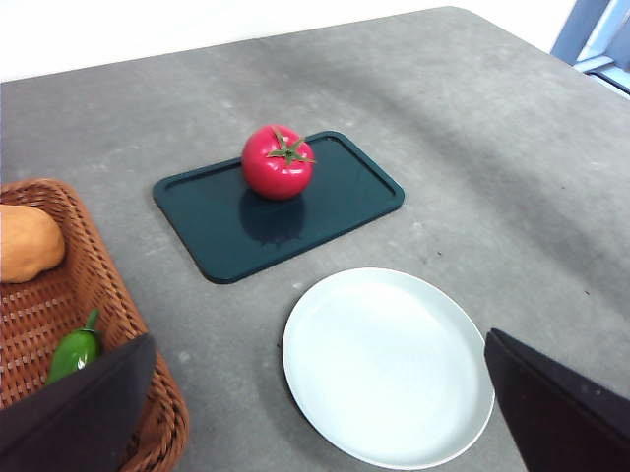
Panning which way, right or left, would be a mistake if you want the wicker basket at 157,423 centred in the shot? Answer: right
If this picture were rotated 90 degrees counterclockwise, which of the green pepper at 73,353 or the orange fruit at 30,243 would be further left? Answer: the orange fruit
If the gripper pushed the green pepper at 73,353 sideways away from itself, which way would the green pepper at 73,353 slide, right or left, from the camera's view? Answer: left
